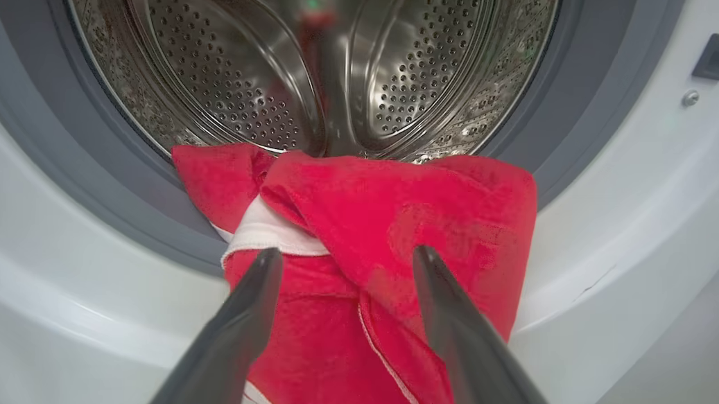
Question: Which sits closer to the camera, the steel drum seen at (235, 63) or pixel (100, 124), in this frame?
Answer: Pixel (100, 124), by the look of it.

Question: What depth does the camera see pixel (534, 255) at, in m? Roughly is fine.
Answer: About 0.23 meters from the camera.

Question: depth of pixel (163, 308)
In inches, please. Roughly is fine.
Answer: 9 inches or so.

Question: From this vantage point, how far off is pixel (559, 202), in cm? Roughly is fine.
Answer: The camera is 21 centimeters from pixel (559, 202).

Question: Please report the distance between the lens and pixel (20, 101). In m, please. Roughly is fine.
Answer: Close to 0.14 meters.

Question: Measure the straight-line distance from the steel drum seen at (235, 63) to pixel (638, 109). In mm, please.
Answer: 439 millimeters

